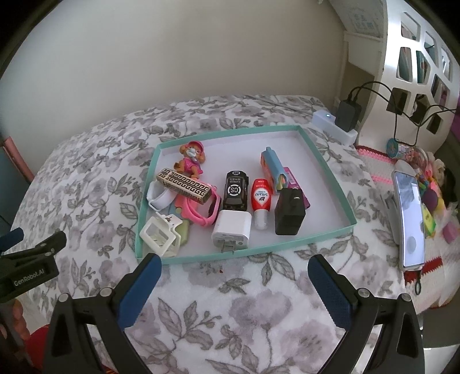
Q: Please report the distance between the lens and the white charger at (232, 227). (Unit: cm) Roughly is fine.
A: 20 centimeters
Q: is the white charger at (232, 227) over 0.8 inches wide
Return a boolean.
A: true
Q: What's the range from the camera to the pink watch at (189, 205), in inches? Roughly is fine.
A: 9 inches
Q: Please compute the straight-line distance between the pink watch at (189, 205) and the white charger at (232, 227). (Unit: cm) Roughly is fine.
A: 7 centimeters
